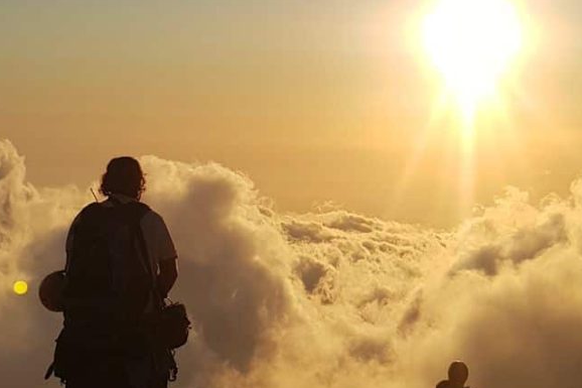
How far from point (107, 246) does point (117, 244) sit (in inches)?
2.8

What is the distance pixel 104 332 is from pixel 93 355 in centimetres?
18

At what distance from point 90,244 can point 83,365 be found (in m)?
0.85

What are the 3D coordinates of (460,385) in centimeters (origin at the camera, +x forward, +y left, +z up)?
(1433, -155, -175)

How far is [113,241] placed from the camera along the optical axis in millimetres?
10957

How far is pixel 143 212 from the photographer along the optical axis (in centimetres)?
1099

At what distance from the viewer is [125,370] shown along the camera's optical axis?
10867mm

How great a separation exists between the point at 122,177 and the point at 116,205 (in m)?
0.20

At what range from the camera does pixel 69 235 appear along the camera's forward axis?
1111cm

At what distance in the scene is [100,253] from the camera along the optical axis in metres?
10.9

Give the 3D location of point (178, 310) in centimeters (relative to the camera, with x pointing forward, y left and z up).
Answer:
(1101, 79, -82)

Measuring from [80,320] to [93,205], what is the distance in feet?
2.71

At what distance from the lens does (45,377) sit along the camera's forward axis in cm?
1118

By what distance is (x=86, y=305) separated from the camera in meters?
10.9

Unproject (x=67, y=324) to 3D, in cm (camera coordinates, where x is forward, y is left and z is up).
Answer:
(1110, 159, -92)

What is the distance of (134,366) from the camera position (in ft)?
35.7

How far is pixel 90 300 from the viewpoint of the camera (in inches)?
431
